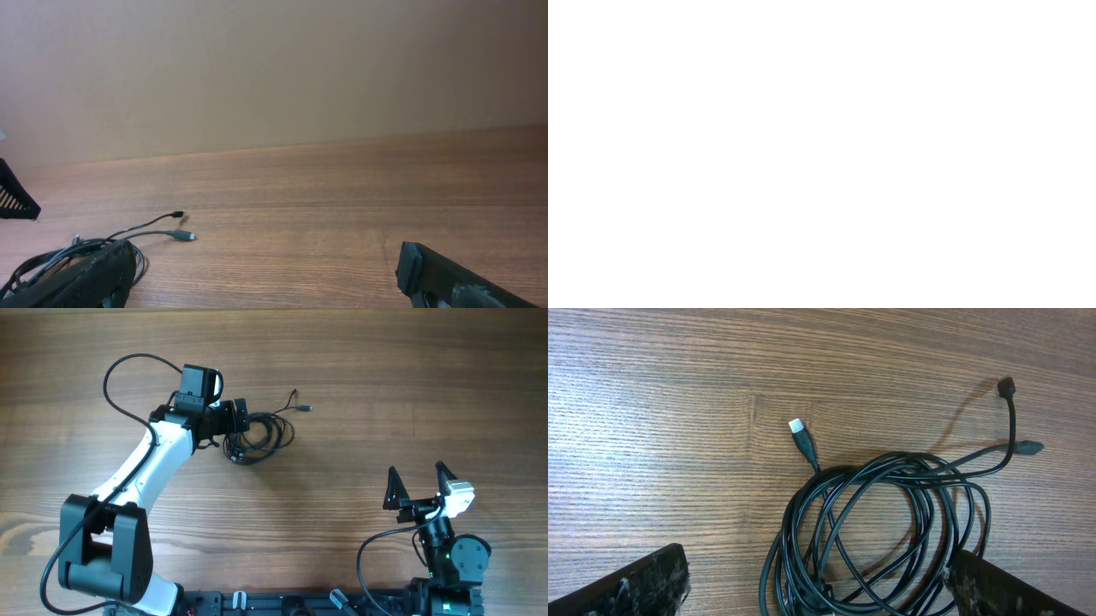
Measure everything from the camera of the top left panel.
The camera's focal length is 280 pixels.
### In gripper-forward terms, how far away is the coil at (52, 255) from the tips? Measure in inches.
About 8.4 in along the axis.

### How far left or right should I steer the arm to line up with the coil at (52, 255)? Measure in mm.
Best guess: 307 mm to the left.

